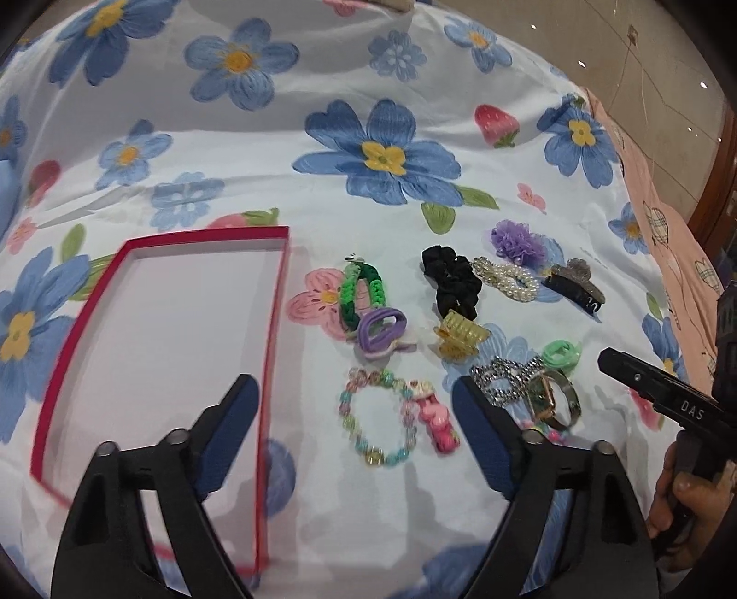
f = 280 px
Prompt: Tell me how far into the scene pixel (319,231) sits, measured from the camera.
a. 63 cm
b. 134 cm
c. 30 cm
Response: c

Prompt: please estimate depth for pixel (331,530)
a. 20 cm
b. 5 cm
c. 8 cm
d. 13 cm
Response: d

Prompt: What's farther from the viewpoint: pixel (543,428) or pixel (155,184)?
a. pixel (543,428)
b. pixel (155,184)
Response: b

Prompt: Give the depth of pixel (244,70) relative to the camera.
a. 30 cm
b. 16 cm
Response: a

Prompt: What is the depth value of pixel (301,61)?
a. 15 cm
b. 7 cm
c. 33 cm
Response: c

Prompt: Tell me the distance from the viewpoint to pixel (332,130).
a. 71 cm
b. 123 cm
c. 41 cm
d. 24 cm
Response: c

